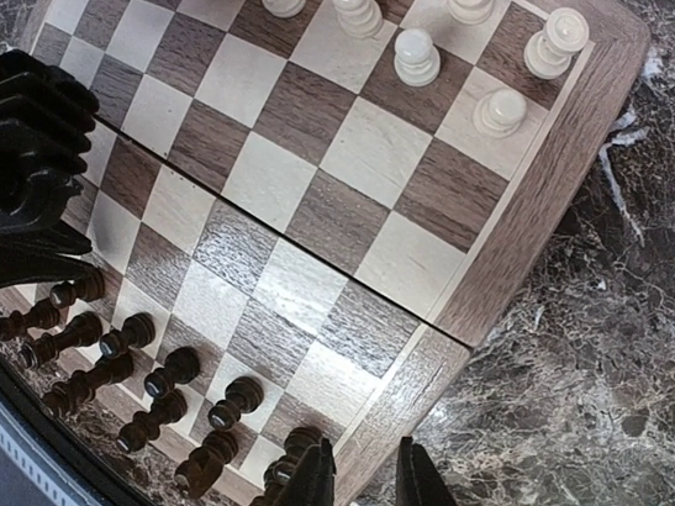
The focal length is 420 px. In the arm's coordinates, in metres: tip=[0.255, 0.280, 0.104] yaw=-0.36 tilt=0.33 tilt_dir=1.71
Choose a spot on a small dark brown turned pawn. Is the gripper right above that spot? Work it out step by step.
Small dark brown turned pawn: pixel (244, 395)
Where the gripper would land: (394, 357)
Gap right in the picture ~ -0.061 m
Gap up in the picture ~ -0.020 m
Picture right, in the arm's axes = (cos(yaw), sin(yaw)) = (cos(-0.36), sin(-0.36)) = (0.936, -0.352)
Picture up, in the arm's axes = (-sin(yaw), cos(yaw)) = (0.352, 0.936)
Move = gap right * picture right + gap up * picture up = -0.061 * (0.936, -0.352) + (-0.020) * (0.352, 0.936) = (-0.064, 0.003) m
Goal = tip + move = (0.255, 0.280) + (-0.064, 0.003) = (0.191, 0.283) m
Distance to move = sqrt((-0.064)**2 + 0.003**2) = 0.064 m
Lined up (within 0.02 m)? 0.064 >= 0.02, so no
